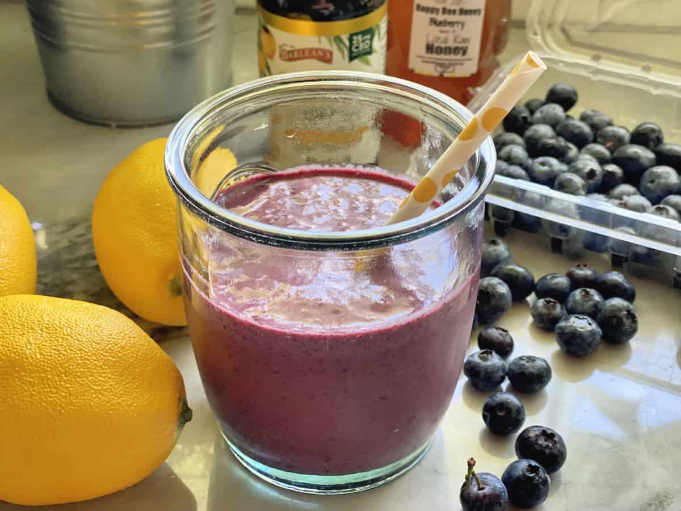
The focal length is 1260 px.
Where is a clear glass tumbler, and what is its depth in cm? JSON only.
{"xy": [315, 289], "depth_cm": 33.0}
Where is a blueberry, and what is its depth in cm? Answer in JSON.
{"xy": [542, 447], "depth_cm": 36.9}
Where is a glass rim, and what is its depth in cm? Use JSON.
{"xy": [322, 237], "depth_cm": 30.4}
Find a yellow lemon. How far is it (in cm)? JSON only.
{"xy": [141, 236], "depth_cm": 39.4}
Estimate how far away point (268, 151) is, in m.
0.389
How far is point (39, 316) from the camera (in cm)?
34.8
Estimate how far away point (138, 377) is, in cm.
34.6
